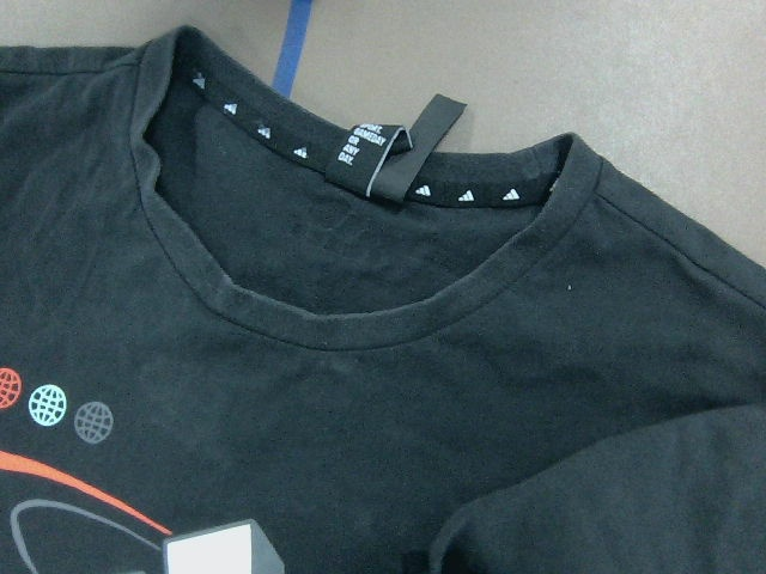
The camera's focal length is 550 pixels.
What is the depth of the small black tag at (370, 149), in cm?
23.7
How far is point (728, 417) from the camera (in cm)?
21.6
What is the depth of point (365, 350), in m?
0.234
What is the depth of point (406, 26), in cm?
26.0
